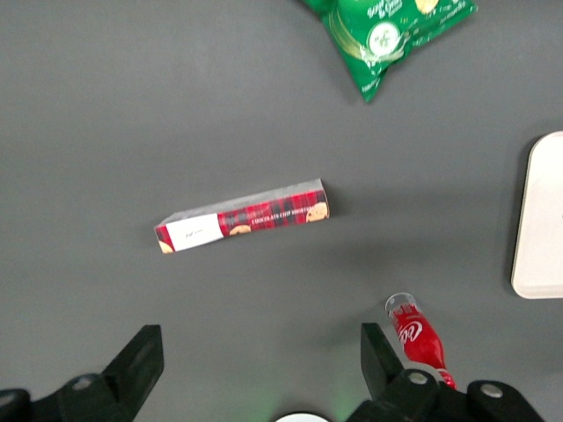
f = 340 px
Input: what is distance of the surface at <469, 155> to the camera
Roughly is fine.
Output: 20 in
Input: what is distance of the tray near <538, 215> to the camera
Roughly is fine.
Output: 20 in
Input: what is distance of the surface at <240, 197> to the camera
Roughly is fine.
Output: 21 in
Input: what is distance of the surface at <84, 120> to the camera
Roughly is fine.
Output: 20 in
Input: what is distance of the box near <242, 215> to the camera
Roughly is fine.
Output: 18 in
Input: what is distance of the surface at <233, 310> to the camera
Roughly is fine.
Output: 23 in
